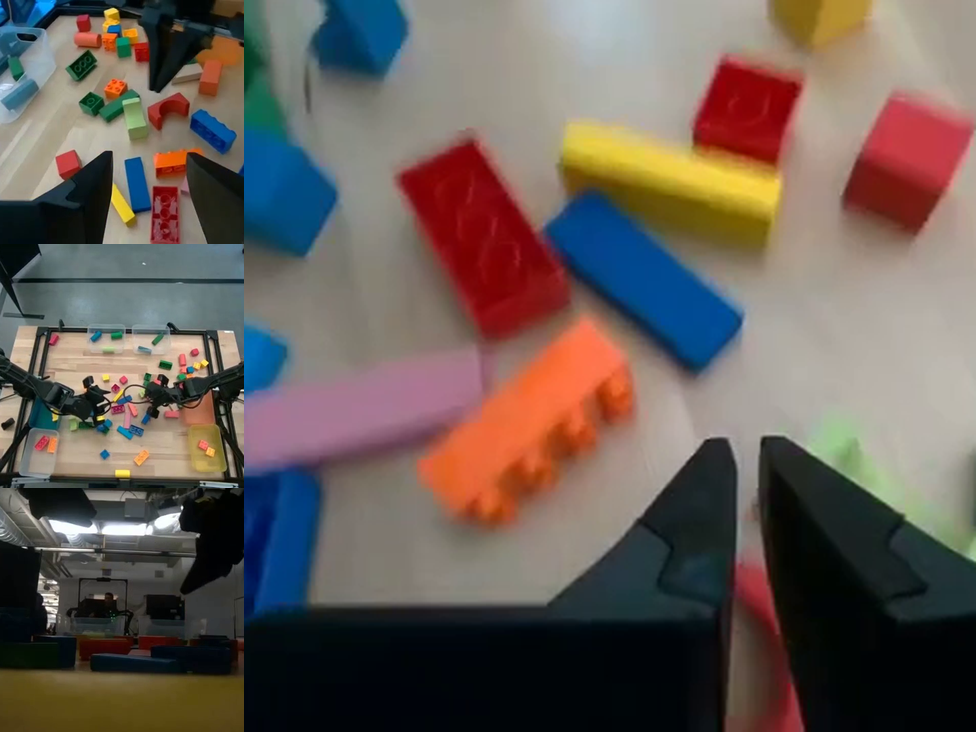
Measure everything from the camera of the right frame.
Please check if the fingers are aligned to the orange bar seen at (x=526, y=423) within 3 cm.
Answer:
no
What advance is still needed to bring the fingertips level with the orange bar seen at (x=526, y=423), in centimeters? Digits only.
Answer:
6.9
